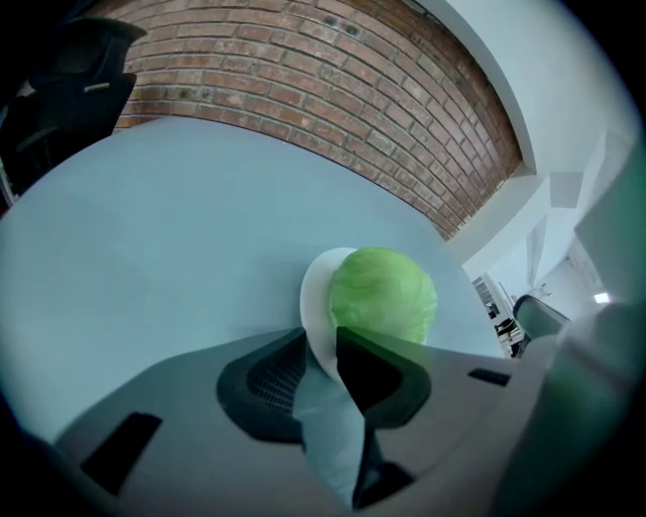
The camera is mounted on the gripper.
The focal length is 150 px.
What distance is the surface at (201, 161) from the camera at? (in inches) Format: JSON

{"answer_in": 7.4}

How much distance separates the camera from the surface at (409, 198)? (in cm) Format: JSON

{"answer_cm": 61.1}

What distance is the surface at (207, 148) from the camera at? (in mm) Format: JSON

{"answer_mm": 218}

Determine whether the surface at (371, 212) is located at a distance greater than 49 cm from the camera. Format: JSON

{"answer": false}

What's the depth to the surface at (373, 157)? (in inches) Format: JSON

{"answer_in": 19.0}

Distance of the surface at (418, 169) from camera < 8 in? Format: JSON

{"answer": false}

